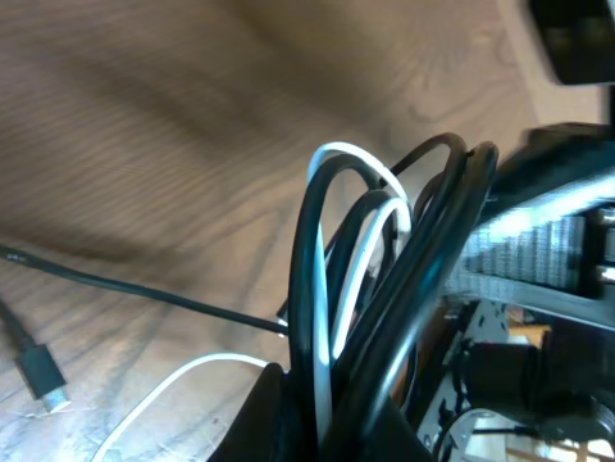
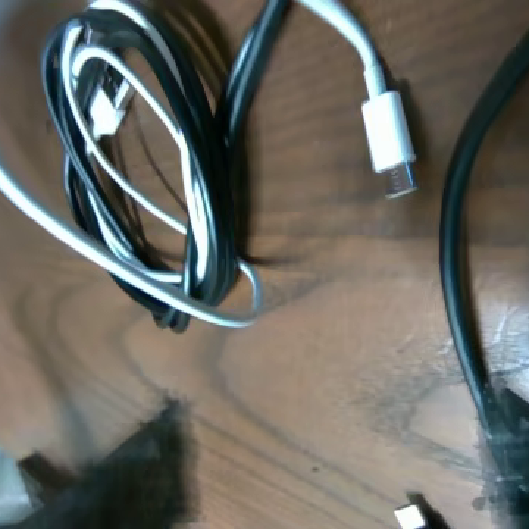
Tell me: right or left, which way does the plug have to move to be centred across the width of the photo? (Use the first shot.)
Right.
